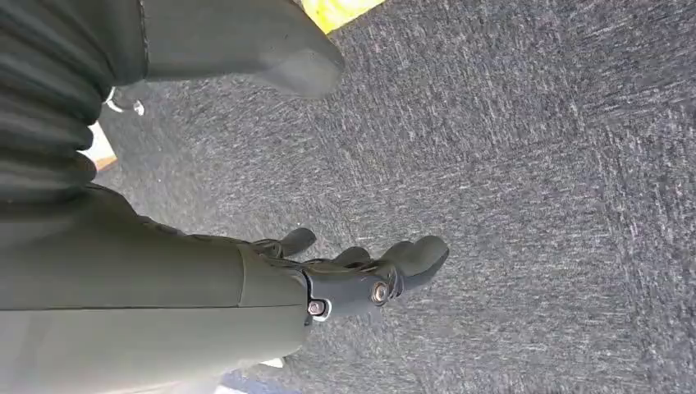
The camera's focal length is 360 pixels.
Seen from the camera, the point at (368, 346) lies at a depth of 101 centimetres.
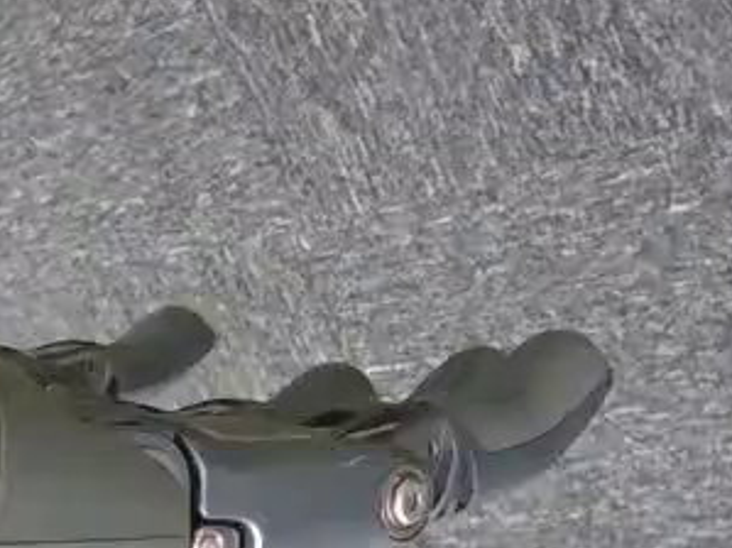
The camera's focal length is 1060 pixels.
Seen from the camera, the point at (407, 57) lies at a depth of 72 centimetres.
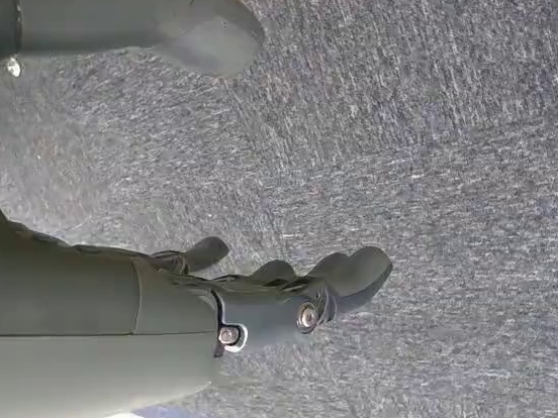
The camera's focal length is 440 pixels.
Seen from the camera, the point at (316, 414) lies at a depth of 105 centimetres.
